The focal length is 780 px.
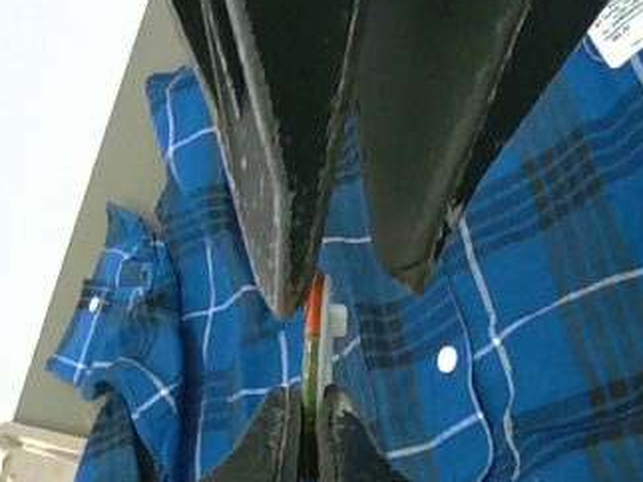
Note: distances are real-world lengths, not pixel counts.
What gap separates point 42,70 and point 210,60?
62.4 centimetres

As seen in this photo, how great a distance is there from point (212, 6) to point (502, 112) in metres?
0.050

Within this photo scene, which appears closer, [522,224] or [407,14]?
[407,14]

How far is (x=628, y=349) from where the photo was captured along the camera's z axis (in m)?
0.306

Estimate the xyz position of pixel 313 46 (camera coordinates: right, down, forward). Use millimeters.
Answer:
(-1, -26, 108)

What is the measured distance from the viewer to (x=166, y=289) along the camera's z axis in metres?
0.535

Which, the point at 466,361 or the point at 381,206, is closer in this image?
the point at 381,206

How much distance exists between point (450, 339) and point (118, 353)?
0.258 meters

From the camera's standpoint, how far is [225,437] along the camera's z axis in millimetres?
456

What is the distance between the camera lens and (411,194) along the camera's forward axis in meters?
0.142

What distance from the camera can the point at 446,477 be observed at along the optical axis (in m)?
0.347

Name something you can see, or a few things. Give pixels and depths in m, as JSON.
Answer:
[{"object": "brooch", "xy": [317, 323], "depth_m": 0.143}]

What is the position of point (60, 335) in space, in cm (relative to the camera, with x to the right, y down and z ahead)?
(-22.5, 8.2, 66.1)

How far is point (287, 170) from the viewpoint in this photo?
4.71 inches

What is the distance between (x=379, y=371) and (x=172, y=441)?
0.497 ft

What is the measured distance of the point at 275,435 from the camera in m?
0.114

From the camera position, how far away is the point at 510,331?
34.7 centimetres
